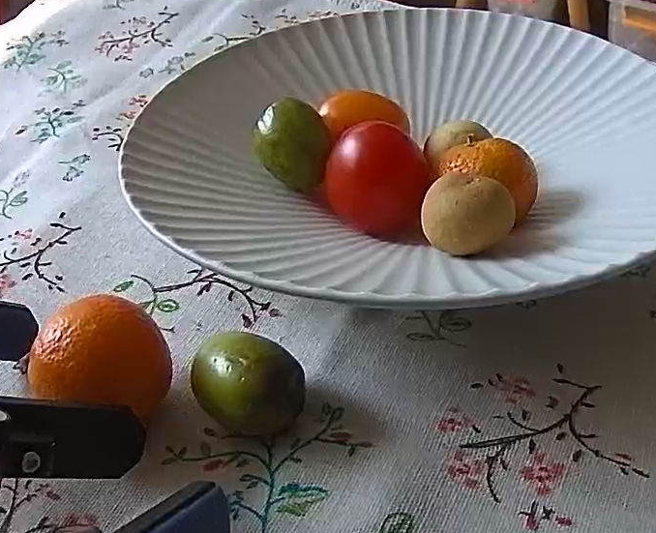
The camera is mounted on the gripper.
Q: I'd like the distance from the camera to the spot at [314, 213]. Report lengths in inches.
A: Approx. 10.0 in
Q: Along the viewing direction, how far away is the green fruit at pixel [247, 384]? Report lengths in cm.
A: Approx. 18.1 cm
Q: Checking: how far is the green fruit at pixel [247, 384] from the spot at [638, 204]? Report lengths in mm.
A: Approx. 131 mm
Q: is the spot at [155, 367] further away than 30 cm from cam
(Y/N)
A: N
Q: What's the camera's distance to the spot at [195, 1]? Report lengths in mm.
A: Approx. 443 mm
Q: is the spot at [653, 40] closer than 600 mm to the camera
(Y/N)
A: N
